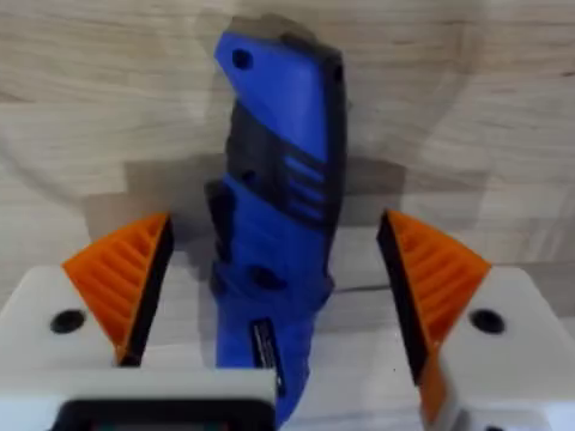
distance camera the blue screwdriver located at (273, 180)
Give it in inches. I'd estimate 6.2 inches.
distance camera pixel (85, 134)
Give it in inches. I'd estimate 6.9 inches.
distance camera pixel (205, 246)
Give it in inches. I'd estimate 8.3 inches.
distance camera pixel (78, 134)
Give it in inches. I'd estimate 6.9 inches.
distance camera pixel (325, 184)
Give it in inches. I'd estimate 6.4 inches.
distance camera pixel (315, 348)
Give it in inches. I'd estimate 10.3 inches.
